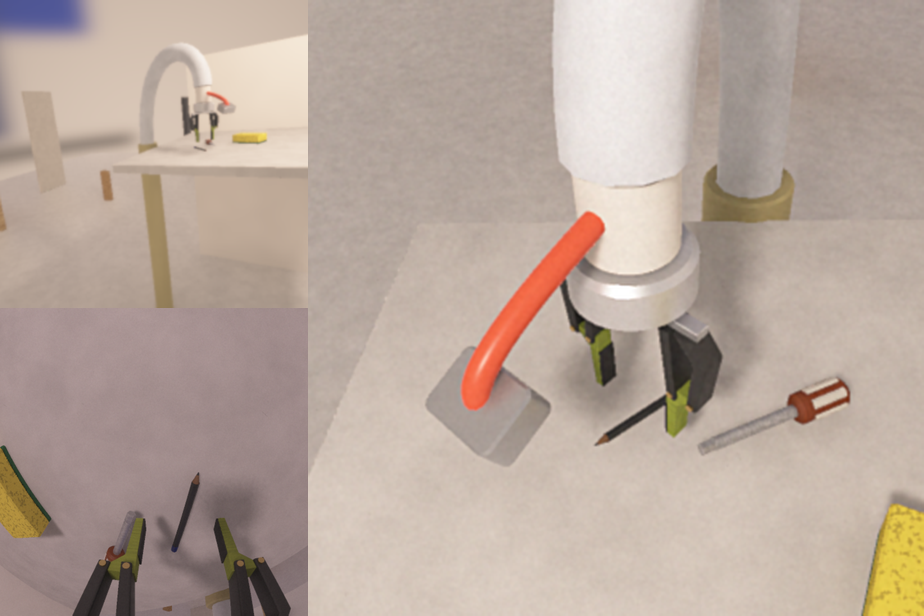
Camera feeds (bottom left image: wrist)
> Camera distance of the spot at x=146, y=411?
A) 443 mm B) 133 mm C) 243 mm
B) 133 mm
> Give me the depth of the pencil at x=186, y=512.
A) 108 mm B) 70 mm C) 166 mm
C) 166 mm
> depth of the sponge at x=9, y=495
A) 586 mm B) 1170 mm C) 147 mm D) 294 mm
C) 147 mm
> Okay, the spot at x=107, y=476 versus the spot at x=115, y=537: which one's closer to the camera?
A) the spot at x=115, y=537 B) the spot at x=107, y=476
B) the spot at x=107, y=476
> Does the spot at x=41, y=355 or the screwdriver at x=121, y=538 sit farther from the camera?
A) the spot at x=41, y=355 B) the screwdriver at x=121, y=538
B) the screwdriver at x=121, y=538
